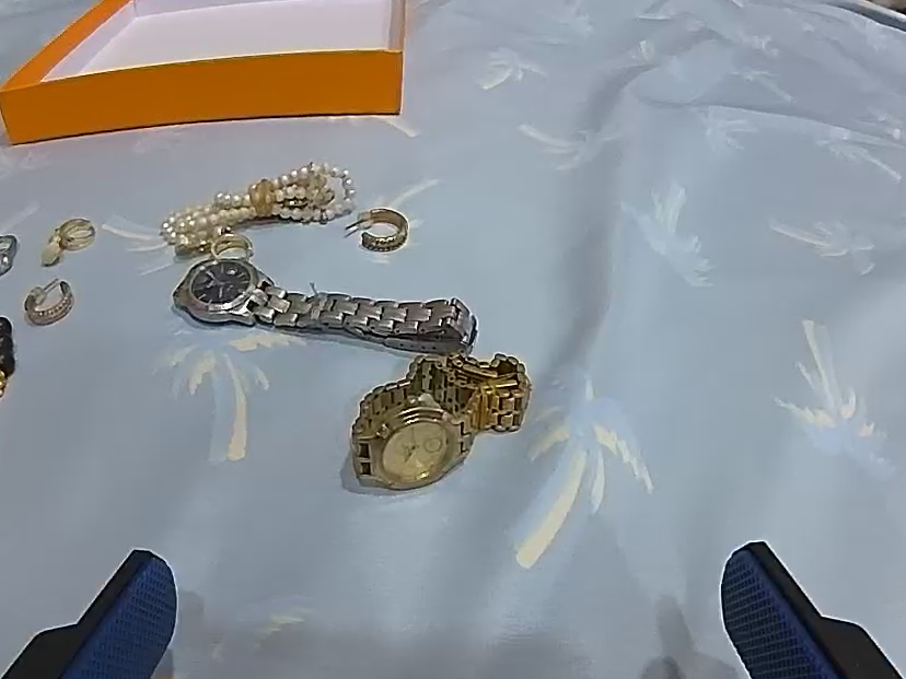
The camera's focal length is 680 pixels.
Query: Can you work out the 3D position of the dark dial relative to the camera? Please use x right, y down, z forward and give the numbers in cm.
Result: [-7.0, -2.6, 19.5]
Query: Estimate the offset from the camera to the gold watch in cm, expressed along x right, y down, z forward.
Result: [-0.8, 1.3, 15.1]
